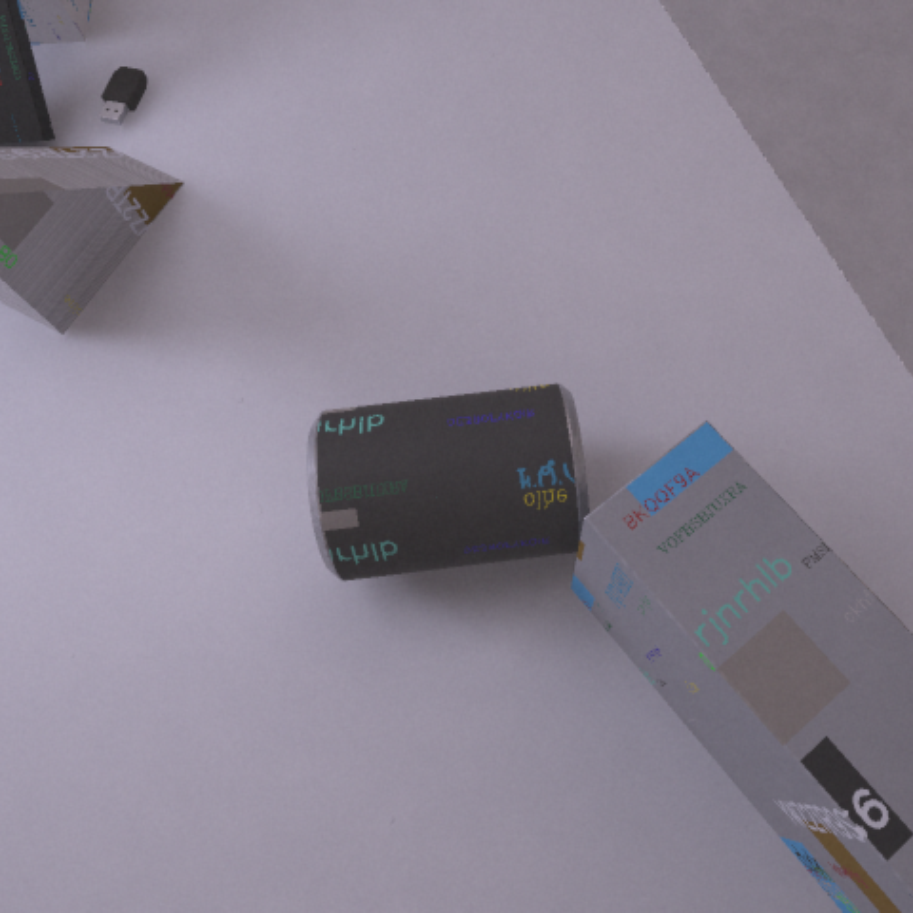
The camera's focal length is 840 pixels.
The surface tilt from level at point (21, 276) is 90°.
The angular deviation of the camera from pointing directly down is 21°.
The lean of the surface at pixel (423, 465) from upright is 83°.
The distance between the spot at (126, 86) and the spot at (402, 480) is 12.7 inches.
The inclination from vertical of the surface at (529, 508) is 48°.
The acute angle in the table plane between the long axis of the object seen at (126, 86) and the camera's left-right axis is 76°.
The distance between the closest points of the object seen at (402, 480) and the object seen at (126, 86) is 9.6 inches.
